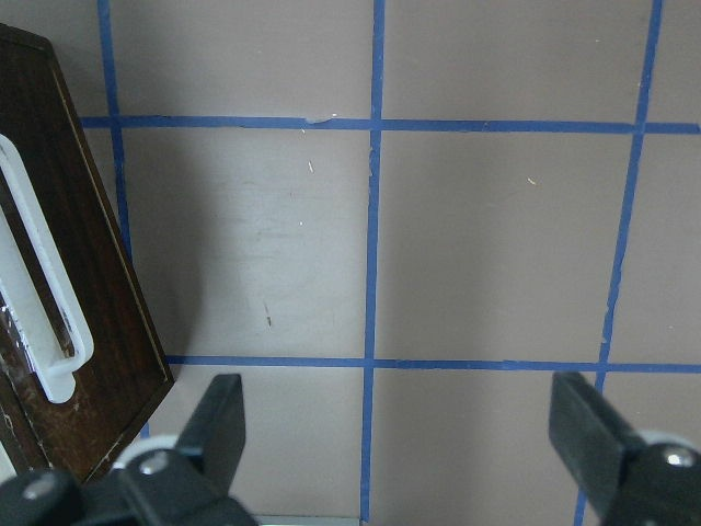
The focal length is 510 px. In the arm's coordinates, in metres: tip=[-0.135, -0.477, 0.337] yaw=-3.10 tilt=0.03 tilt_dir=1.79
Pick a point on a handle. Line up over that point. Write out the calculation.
Handle: pixel (55, 369)
Spot straight below the gripper: (377, 220)
Gap right in the picture ≈ -0.219 m
Gap up in the picture ≈ -0.072 m
Picture right, in the arm's axes = (cos(yaw), sin(yaw)) = (cos(-3.10), sin(-3.10)) = (-0.999, -0.042)
Picture up, in the arm's axes = (-sin(yaw), cos(yaw)) = (0.042, -0.999)
Move = gap right × picture right + gap up × picture up = -0.219 × (-0.999, -0.042) + (-0.072) × (0.042, -0.999) = (0.216, 0.081) m
New position = tip + move = (-0.135, -0.477) + (0.216, 0.081) = (0.081, -0.396) m
Length of the move = √(0.216² + 0.081²) = 0.231 m
Lined up before the move (within 0.02 m)? 0.231 ≥ 0.02, so no
